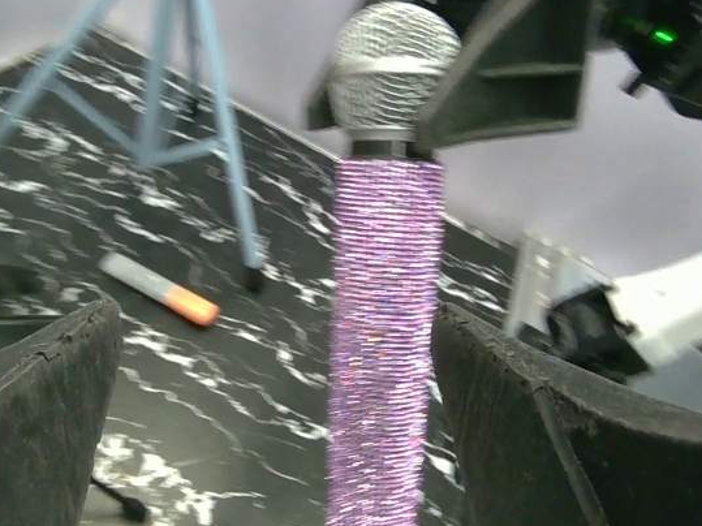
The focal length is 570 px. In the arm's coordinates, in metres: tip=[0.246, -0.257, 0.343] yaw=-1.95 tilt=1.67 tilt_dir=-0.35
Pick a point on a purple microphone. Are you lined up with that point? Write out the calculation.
Purple microphone: at (397, 46)
Spot straight below the gripper: below the picture
Error right in the picture ≈ 0.034 m
Error up in the picture ≈ 0.099 m
Picture right, in the arm's axes = (cos(yaw), sin(yaw)) = (cos(-1.95), sin(-1.95)) = (-0.370, -0.929)
Picture up, in the arm's axes = (-sin(yaw), cos(yaw)) = (0.929, -0.370)
Move = error right * picture right + error up * picture up = 0.034 * (-0.370, -0.929) + 0.099 * (0.929, -0.370) = (0.079, -0.068) m
Goal = tip + move = (0.246, -0.257) + (0.079, -0.068) = (0.325, -0.325) m
Distance to move = sqrt(0.079^2 + (-0.068)^2) = 0.104 m
Lined up (within 0.02 m)? 0.104 >= 0.02, so no
